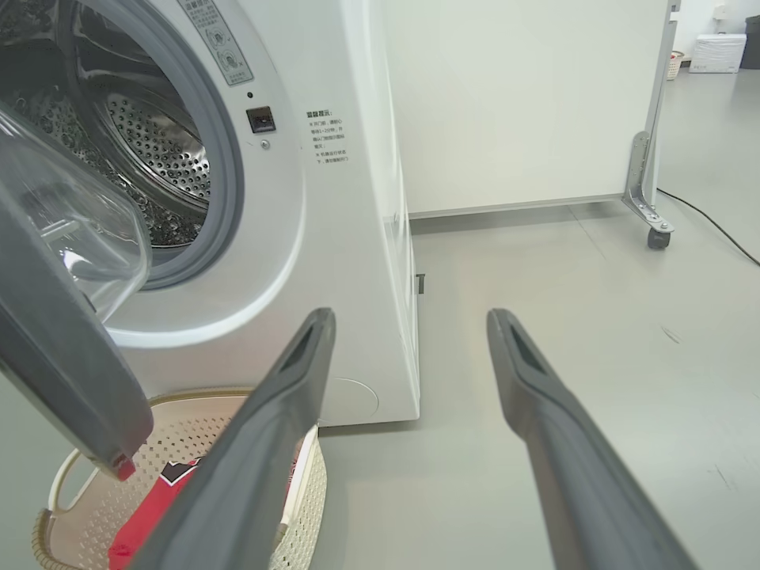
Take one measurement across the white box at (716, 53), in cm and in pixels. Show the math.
Real size ~ 29.6 cm
Edge pixels: (693, 53), (742, 53)
Size in the image = 742 - 693 = 49 px
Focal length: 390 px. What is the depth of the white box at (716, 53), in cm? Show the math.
Depth = focal length * real size / size in the image = 390 * 29.6 / 49 = 235.6 cm
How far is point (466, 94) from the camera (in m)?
0.839
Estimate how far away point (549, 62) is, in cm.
79.5
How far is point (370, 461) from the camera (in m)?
0.550
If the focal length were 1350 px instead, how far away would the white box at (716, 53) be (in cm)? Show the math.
Depth = focal length * real size / size in the image = 1350 * 29.6 / 49 = 815.5 cm
